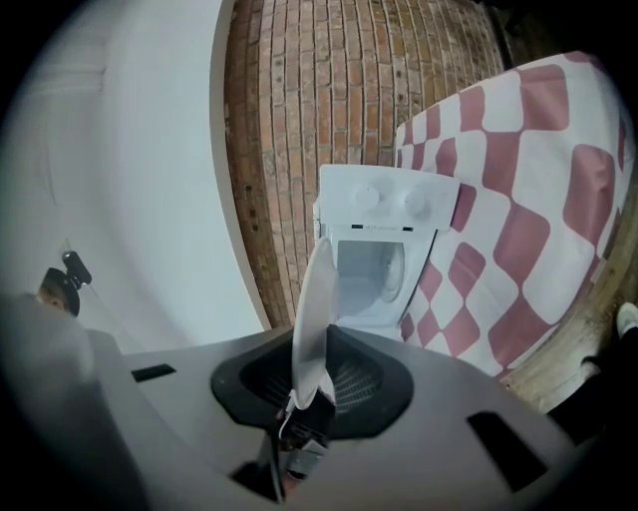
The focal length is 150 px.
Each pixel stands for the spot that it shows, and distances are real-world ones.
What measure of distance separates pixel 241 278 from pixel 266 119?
0.73 metres

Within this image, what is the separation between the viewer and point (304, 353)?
0.08 meters

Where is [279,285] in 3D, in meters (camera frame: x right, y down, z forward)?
(-0.241, 0.197, 0.895)

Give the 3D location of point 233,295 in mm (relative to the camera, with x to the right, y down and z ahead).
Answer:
(-497, 246, 793)

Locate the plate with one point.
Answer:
[311, 320]

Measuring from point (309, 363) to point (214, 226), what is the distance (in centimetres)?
68.9

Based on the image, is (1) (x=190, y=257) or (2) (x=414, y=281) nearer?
(2) (x=414, y=281)

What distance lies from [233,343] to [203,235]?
74.4 cm

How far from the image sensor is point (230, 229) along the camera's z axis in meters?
0.60

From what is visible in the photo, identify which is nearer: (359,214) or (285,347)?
(285,347)

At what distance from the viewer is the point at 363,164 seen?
1.706ft

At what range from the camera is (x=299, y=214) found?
25.79 inches

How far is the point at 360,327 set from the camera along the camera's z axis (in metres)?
0.42

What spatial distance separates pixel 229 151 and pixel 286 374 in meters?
0.79

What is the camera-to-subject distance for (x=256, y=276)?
2.897ft

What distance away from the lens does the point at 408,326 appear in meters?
0.38

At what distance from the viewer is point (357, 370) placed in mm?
68

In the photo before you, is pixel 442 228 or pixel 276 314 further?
pixel 276 314
